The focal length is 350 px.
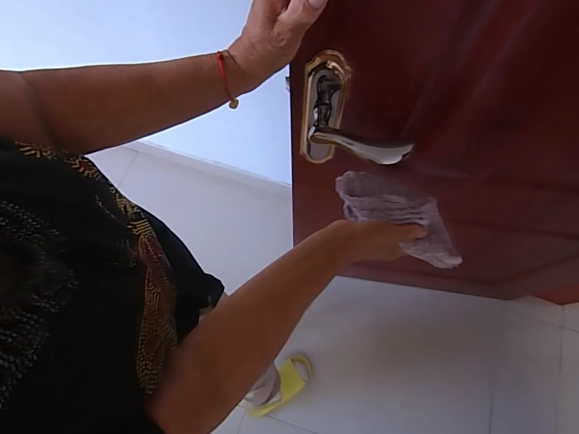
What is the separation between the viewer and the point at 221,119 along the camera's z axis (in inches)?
49.03

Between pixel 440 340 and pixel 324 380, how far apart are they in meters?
0.438

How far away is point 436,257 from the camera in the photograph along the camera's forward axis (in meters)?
0.438

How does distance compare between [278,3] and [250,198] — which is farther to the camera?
[250,198]

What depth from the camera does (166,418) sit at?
26.3cm

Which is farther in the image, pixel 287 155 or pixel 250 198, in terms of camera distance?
pixel 250 198

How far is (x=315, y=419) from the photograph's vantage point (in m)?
1.176

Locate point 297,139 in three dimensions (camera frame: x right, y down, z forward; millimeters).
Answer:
(12, -114, 512)

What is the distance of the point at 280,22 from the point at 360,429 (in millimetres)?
1249

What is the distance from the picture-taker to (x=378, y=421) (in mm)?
1158

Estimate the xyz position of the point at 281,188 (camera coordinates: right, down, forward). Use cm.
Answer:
(-3.1, -12.2, 146.0)

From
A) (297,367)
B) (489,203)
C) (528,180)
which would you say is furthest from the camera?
(297,367)

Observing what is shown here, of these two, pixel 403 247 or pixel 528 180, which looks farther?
pixel 528 180

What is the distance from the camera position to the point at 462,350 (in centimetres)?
120.9

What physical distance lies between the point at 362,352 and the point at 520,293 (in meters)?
0.619

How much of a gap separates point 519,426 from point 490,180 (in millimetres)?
1238

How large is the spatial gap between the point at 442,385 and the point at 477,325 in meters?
0.246

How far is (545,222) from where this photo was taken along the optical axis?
2.136 ft

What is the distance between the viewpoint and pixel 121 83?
0.339 metres

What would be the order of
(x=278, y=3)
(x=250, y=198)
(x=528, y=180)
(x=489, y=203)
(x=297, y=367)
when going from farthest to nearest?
(x=250, y=198) → (x=297, y=367) → (x=489, y=203) → (x=528, y=180) → (x=278, y=3)

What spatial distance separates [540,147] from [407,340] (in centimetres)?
96.3

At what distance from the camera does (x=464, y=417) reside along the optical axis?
1.149 metres

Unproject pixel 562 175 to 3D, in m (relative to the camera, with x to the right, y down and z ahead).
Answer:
(0.400, -0.061, 0.495)
